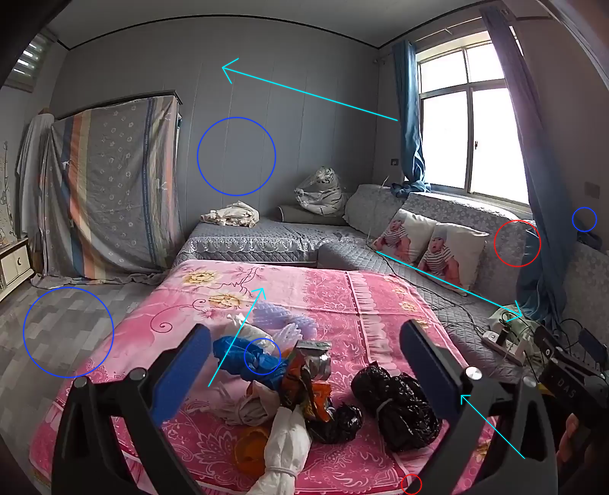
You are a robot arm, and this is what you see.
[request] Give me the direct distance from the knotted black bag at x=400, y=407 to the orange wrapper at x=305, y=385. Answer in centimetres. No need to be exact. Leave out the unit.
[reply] 13
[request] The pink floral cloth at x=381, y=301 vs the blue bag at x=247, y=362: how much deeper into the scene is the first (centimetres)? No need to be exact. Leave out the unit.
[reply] 32
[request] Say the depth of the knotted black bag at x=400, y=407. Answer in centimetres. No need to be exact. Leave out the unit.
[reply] 24
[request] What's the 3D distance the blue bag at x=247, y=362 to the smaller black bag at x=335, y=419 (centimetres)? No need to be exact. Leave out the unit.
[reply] 12
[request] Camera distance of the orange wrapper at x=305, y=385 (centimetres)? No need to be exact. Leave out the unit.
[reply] 23
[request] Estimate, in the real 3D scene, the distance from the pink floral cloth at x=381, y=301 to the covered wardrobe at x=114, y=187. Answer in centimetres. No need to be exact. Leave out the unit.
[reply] 216
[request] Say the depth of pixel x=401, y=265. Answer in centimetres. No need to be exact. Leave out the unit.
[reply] 136
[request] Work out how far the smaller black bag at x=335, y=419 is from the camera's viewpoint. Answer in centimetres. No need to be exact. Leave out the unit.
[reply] 22
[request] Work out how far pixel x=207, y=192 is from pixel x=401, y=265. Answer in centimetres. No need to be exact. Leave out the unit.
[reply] 198
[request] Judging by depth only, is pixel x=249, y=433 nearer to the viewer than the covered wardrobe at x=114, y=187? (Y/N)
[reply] Y.
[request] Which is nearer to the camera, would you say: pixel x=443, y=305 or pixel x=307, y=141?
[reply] pixel x=443, y=305
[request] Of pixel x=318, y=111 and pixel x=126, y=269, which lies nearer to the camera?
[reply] pixel x=126, y=269
